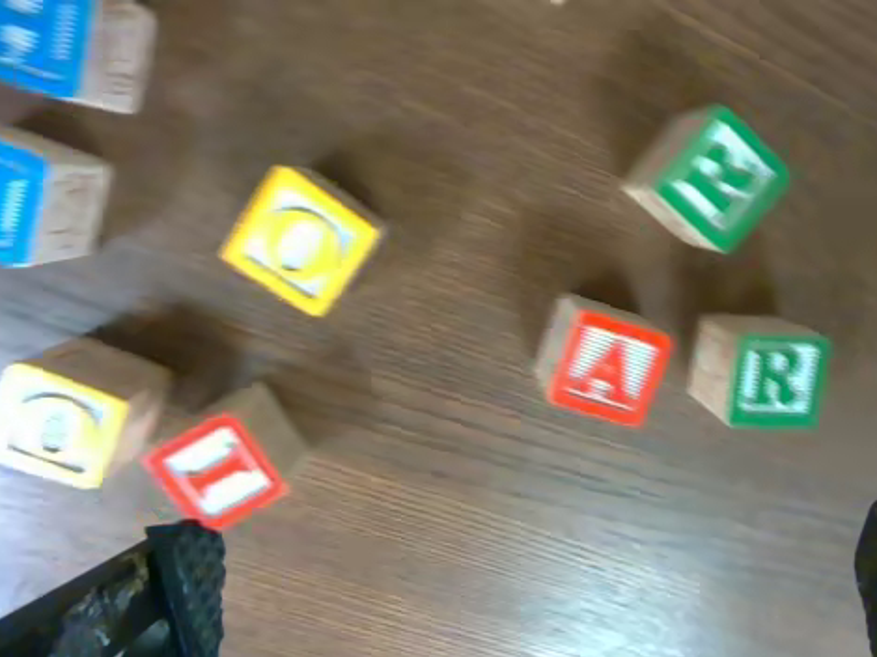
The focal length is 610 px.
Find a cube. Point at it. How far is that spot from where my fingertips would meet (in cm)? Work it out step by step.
Where the fingertips would meet: pixel (515, 551), depth ≈ 9.5 cm
Cube: pixel (605, 364), depth ≈ 18.1 cm
Ahead = object depth - fingertip depth = 18.1 - 9.5 = 8.6 cm
Right of the fingertips ≈ 2.6 cm
Down from the fingertips ≈ -2.5 cm
Distance = sqrt(ahead^2 + right^2 + down^2) = sqrt(8.6^2 + 2.6^2 + (-2.5)^2) = 9.3 cm
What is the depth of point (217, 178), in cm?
18.5
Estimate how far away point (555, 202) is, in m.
0.20
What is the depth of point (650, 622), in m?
0.24
